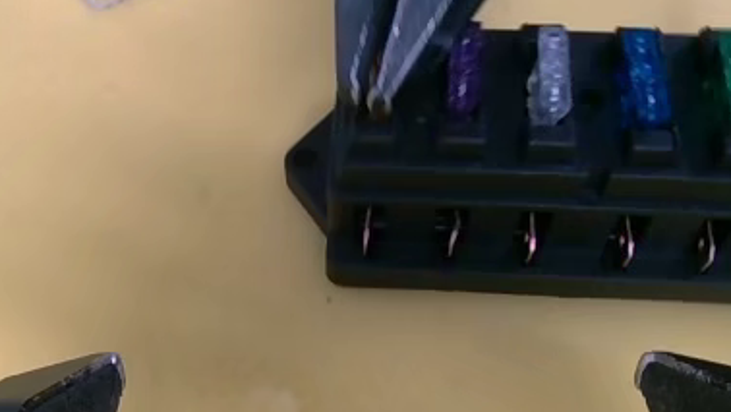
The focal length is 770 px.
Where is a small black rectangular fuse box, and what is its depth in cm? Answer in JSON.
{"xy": [701, 175], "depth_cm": 13.1}
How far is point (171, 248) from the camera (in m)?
0.16
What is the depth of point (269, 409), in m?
0.14
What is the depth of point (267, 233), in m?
0.17
